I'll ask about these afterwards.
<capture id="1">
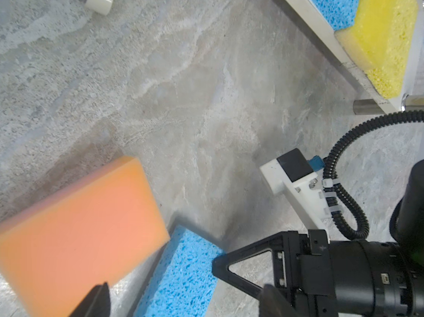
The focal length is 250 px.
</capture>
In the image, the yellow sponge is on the right.
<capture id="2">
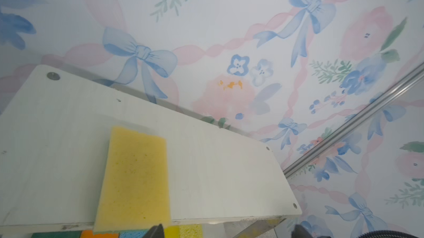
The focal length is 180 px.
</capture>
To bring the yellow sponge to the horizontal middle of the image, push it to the right.
